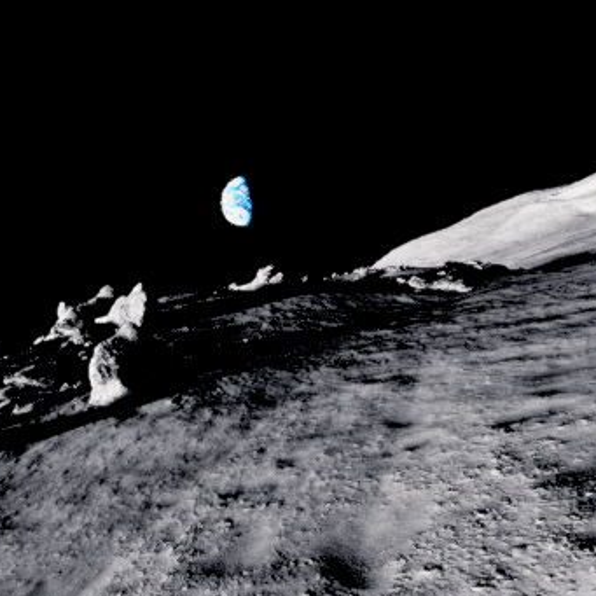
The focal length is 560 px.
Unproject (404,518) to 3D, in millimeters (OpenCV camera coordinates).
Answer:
(1100, 2275, 5524)

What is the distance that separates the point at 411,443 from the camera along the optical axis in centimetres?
776

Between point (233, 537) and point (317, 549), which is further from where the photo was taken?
point (233, 537)

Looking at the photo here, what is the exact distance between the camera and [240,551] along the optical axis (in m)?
6.19

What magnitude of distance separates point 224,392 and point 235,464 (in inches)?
247

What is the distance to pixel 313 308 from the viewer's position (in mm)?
31254

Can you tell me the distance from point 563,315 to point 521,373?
476cm

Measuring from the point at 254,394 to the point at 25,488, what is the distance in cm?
576

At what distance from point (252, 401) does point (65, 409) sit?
22.8ft

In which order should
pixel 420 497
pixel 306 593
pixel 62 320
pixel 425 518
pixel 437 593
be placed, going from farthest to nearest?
pixel 62 320
pixel 420 497
pixel 425 518
pixel 306 593
pixel 437 593

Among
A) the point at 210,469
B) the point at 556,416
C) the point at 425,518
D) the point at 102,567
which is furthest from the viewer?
the point at 210,469

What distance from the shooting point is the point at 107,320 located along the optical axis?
3127 centimetres

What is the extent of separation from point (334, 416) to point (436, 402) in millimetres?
2252

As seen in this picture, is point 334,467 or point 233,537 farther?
point 334,467

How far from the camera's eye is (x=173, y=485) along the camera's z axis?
970 cm

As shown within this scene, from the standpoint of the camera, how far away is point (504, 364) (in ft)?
34.1

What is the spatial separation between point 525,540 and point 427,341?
11961 mm

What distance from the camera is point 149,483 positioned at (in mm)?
10099

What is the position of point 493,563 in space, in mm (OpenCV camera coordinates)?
(1517, 2068, 4105)

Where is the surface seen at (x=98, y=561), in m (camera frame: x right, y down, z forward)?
(-2.62, 3.54, 7.44)

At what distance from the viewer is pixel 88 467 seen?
1203 centimetres

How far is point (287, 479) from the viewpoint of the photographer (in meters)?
8.04

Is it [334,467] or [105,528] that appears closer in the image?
[334,467]
